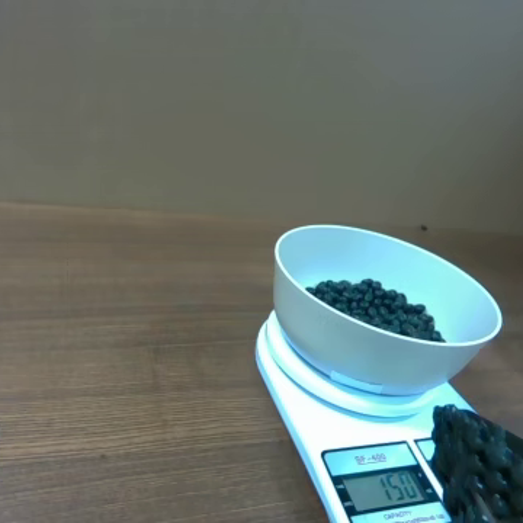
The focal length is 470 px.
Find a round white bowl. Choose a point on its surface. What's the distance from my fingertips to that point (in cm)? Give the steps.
Where the fingertips would meet: pixel (220, 429), depth ≈ 9.5 cm
Round white bowl: pixel (379, 362), depth ≈ 29.2 cm
Ahead = object depth - fingertip depth = 29.2 - 9.5 = 19.7 cm
Right of the fingertips ≈ 9.7 cm
Down from the fingertips ≈ 2.8 cm
Straight-line distance = √(ahead² + right² + down²) = √(19.7² + 9.7² + 2.8²) = 22.1 cm
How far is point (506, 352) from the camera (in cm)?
48.3
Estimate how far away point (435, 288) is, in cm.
39.6
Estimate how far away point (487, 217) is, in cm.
79.6
